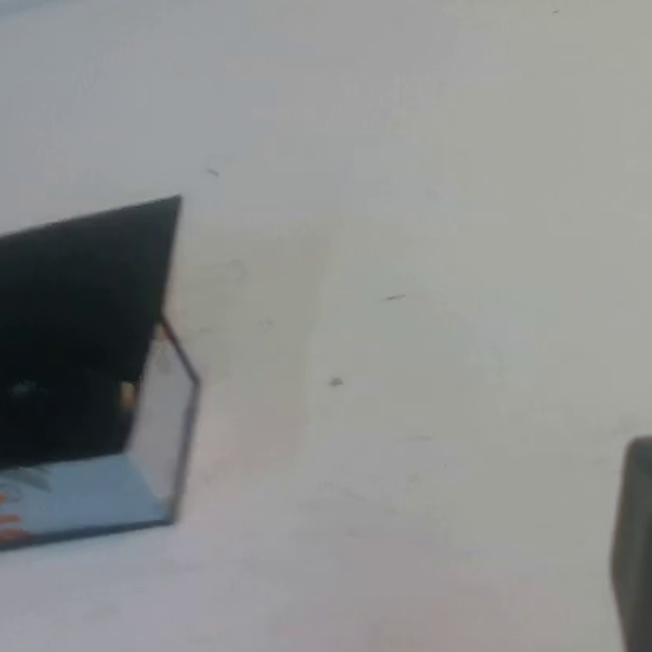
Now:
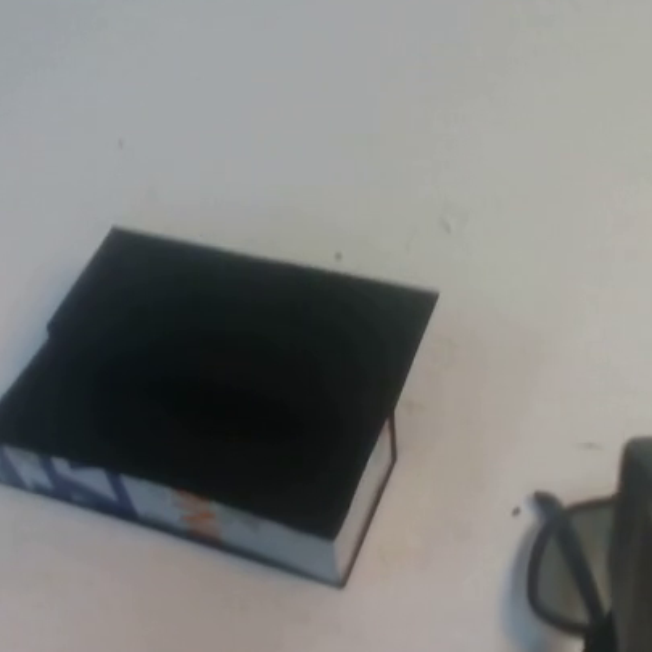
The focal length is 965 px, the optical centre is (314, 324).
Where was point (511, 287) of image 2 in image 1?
[283, 206]
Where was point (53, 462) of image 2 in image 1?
out of view
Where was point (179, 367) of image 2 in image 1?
out of view
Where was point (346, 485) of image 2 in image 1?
[127, 400]
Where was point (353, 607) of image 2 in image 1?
[184, 536]
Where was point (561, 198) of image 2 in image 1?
[313, 123]
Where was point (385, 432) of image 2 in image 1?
[165, 346]
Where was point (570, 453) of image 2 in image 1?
[375, 311]
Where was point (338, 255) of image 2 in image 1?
hidden
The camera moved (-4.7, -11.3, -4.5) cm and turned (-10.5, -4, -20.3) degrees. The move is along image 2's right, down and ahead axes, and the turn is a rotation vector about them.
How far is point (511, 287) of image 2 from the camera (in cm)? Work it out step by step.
In image 1: (283, 206)
Lens distortion: small
Without the rotation = (283, 206) rotated by (10.5, 4, 20.3) degrees = (426, 32)
Shift in y = 32 − 287 = -255 px
Pixels from centre = 32 − 324 = -292 px
Depth = (focal length × move down − pixels from centre × move ahead) ÷ shift = (965 × (-11.3) − (-292) × (-4.5)) ÷ (-255) = (-10904.5 − 1314) ÷ (-255) = -12218.5 ÷ (-255) = 47.9 cm
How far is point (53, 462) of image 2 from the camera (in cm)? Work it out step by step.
In image 1: out of view, so can't triangulate
Estimated depth ≈ 40.1 cm
